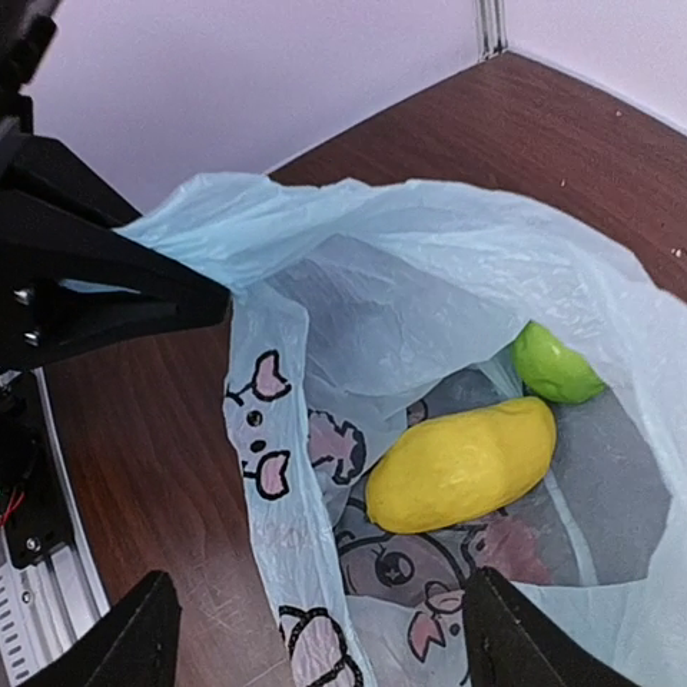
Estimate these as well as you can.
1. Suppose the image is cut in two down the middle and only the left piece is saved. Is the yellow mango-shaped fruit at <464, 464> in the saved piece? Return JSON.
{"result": "no"}
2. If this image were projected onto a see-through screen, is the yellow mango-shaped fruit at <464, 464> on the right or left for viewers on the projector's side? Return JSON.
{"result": "right"}
